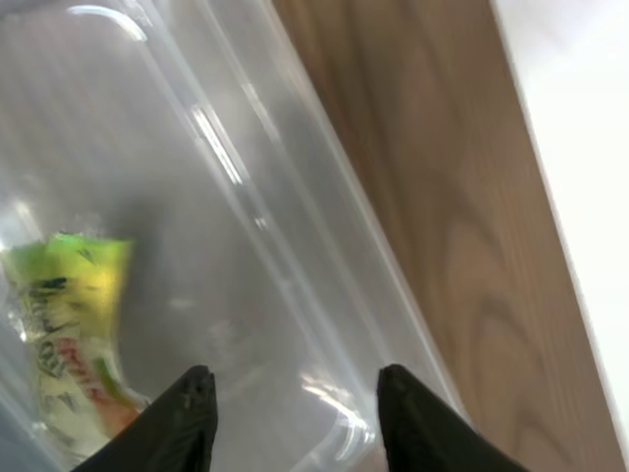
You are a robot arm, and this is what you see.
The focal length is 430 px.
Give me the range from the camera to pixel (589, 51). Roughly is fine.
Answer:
28 cm
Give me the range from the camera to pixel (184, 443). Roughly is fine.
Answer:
7 cm
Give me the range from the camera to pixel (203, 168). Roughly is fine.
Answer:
22 cm
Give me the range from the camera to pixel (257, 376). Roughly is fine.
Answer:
24 cm
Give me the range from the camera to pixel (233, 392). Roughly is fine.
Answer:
24 cm
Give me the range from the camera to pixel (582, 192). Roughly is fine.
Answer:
33 cm
